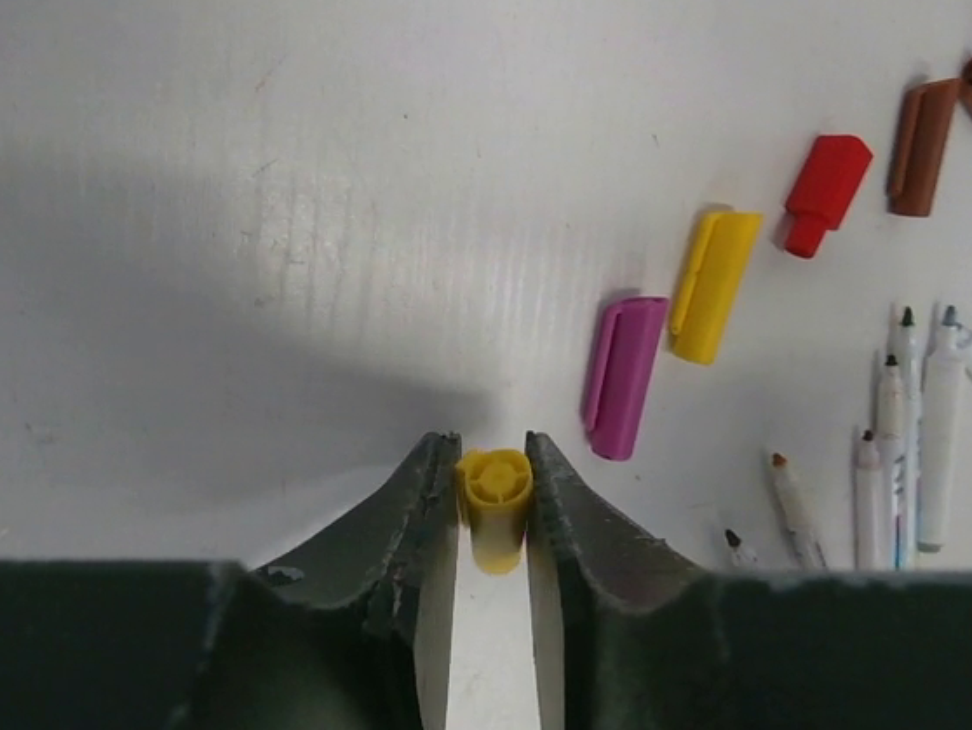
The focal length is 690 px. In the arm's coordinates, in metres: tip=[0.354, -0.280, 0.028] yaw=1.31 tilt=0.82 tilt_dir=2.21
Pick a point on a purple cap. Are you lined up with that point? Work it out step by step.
Purple cap: pixel (633, 323)
Spot straight below the gripper: (468, 432)
Gap right in the image ≈ 0.040 m
Gap up in the image ≈ 0.023 m
Image right, in the arm's axes = (cos(yaw), sin(yaw)) = (cos(1.31), sin(1.31)) = (0.258, 0.966)
Image up, in the arm's axes = (-sin(yaw), cos(yaw)) = (-0.966, 0.258)
Move = gap right × image right + gap up × image up = 0.040 × (0.258, 0.966) + 0.023 × (-0.966, 0.258) = (-0.012, 0.045) m
Target = tip + move = (0.354, -0.280) + (-0.012, 0.045) = (0.342, -0.235) m
Length of the move = √((-0.012)² + 0.045²) = 0.047 m
Lined up (within 0.02 m)? 0.047 ≥ 0.02, so no
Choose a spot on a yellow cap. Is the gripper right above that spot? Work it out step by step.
Yellow cap: pixel (725, 236)
Spot straight below the gripper: (468, 432)
Gap right in the image ≈ 0.070 m
Gap up in the image ≈ 0.043 m
Image right, in the arm's axes = (cos(yaw), sin(yaw)) = (cos(1.31), sin(1.31)) = (0.258, 0.966)
Image up, in the arm's axes = (-sin(yaw), cos(yaw)) = (-0.966, 0.258)
Move = gap right × image right + gap up × image up = 0.070 × (0.258, 0.966) + 0.043 × (-0.966, 0.258) = (-0.023, 0.079) m
Target = tip + move = (0.354, -0.280) + (-0.023, 0.079) = (0.331, -0.201) m
Length of the move = √((-0.023)² + 0.079²) = 0.082 m
Lined up (within 0.02 m)? 0.082 ≥ 0.02, so no
